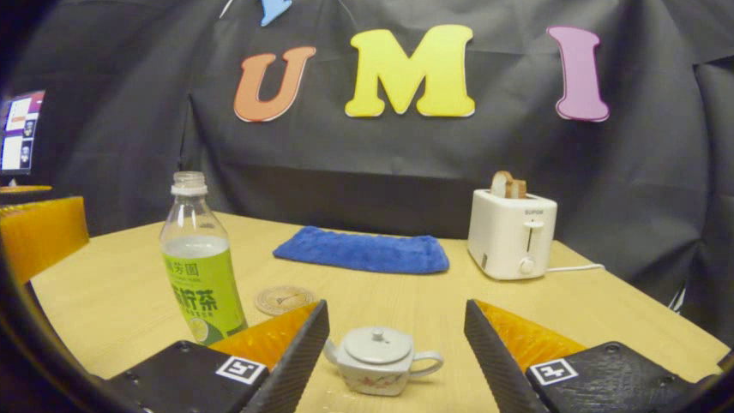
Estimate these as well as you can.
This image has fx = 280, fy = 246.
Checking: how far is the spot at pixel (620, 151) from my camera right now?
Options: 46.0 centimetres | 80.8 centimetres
46.0 centimetres
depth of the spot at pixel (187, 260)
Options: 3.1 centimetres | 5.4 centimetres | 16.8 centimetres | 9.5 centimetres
16.8 centimetres
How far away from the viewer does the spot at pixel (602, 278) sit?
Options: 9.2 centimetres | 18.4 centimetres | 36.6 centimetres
36.6 centimetres
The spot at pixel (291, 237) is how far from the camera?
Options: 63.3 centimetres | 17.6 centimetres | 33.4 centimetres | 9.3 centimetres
63.3 centimetres
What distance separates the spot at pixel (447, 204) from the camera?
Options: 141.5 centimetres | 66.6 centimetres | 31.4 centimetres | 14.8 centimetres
66.6 centimetres
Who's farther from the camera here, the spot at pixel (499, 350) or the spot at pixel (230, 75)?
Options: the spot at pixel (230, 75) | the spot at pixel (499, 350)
the spot at pixel (230, 75)
